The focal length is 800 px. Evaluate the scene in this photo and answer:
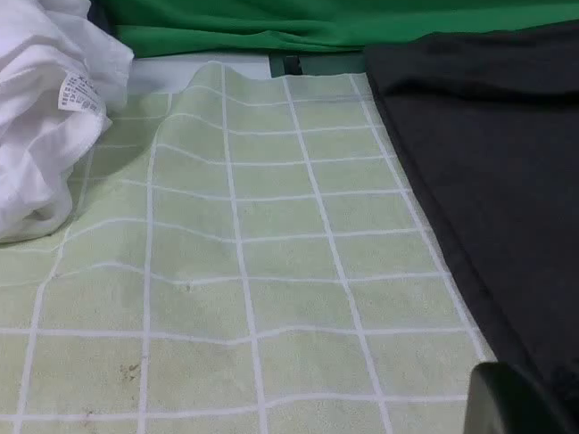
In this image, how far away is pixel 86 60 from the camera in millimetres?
458

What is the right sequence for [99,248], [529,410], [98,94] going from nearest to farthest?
[529,410]
[99,248]
[98,94]

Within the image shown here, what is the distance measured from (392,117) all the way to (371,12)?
0.155 meters

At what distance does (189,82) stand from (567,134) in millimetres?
244

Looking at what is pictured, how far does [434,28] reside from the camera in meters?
0.634

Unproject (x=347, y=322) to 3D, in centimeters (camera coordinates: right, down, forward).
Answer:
(2.6, 4.7, 36.3)

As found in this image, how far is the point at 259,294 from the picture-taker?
377 mm

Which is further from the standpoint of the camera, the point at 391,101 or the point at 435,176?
the point at 391,101

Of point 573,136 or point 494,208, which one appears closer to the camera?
point 494,208

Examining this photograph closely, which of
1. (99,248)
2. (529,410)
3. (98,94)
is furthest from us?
(98,94)

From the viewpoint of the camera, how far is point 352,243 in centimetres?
41.6

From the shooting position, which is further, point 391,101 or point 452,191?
point 391,101

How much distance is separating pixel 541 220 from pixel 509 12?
0.276 meters

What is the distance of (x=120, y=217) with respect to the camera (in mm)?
406

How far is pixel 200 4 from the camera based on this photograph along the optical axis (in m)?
0.632

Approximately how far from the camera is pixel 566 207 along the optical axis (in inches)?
17.34

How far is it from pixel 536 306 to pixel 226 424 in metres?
0.155

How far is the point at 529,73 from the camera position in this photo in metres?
0.555

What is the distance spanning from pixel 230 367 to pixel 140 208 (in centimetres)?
11.6

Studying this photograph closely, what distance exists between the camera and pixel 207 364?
336 millimetres

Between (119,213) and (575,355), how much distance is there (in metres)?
0.223

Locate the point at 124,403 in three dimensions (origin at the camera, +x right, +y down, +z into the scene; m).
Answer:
(-0.065, 0.074, 0.316)

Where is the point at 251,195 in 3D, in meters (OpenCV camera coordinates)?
(-0.022, -0.012, 0.453)
